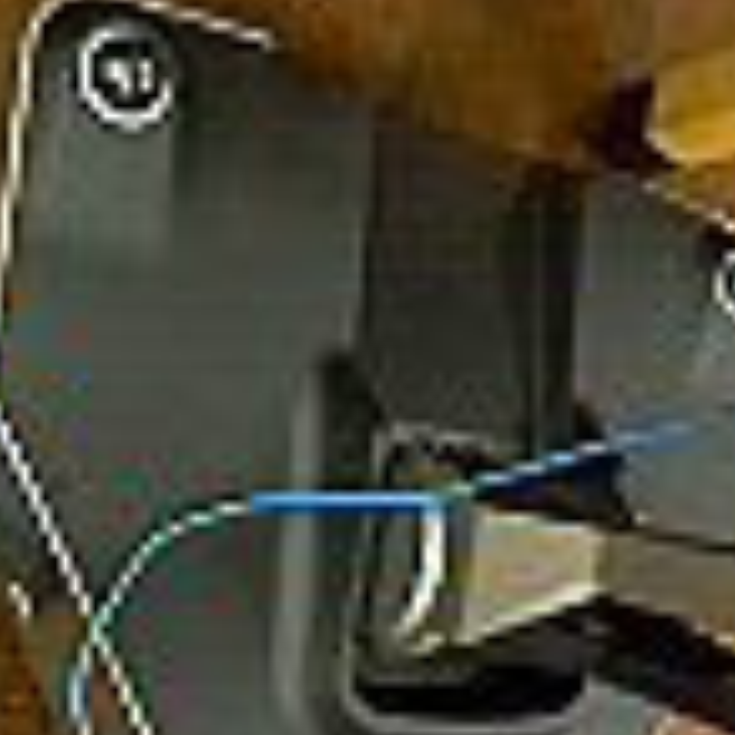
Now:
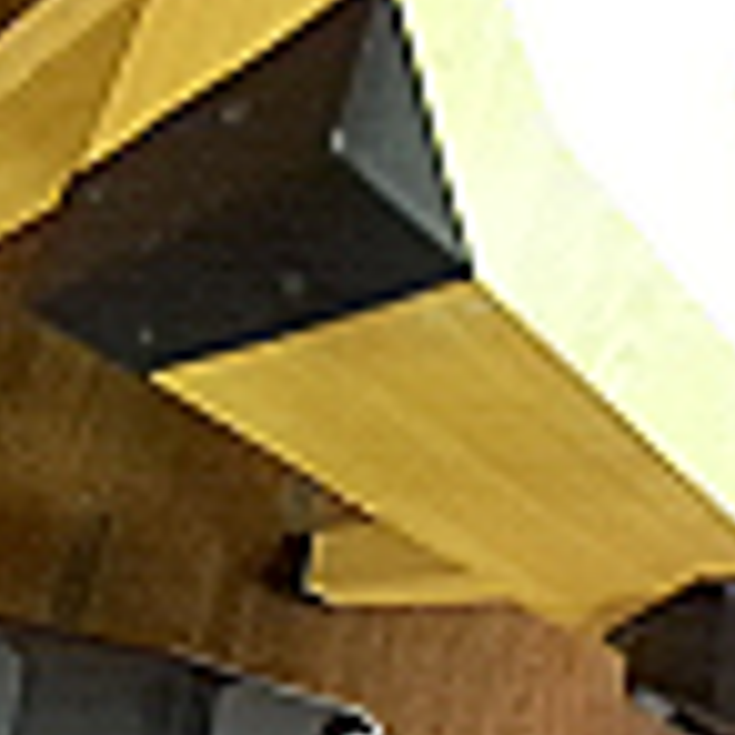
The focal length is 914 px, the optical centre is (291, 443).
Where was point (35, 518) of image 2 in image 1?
[340, 50]
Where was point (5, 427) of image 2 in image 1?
out of view
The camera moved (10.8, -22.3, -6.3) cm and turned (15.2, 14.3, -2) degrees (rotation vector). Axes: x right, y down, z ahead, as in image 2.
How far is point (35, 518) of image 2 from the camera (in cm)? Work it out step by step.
In image 1: (340, 50)
Lens distortion: small
With the camera's turn undone = (340, 50) rotated by (-15.2, -14.3, 2) degrees = (122, 309)
Parallax in y = 309 − 518 = -209 px
Pixels from centre = 309 − 443 = -134 px
Depth = (focal length × move down − pixels from centre × move ahead) ÷ parallax = (914 × (-22.3) − (-134) × (-6.3)) ÷ (-209) = (-20382.2 − 844.2) ÷ (-209) = -21226.4 ÷ (-209) = 101.6 cm
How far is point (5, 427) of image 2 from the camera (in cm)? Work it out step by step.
In image 1: out of view, so can't triangulate
Depth ≈ 99.3 cm
